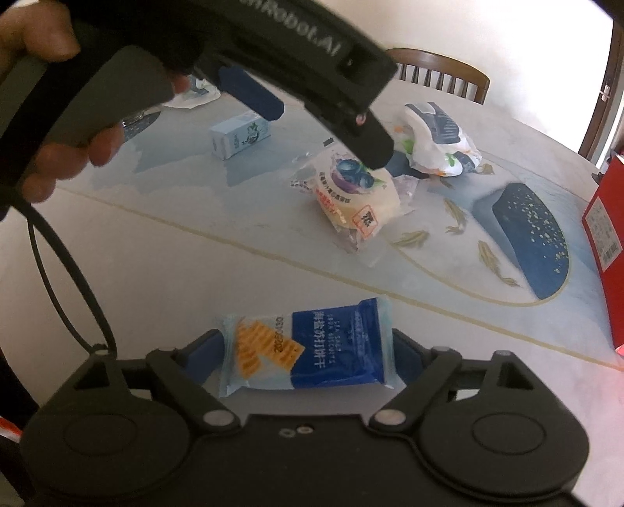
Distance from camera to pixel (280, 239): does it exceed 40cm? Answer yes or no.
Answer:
No
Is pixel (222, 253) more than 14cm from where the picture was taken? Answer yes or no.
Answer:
Yes
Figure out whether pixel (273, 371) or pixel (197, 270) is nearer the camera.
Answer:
Pixel (273, 371)
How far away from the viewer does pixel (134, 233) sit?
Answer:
22.2cm
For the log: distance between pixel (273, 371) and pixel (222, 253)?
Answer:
11.4cm
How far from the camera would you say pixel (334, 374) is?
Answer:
11.5cm
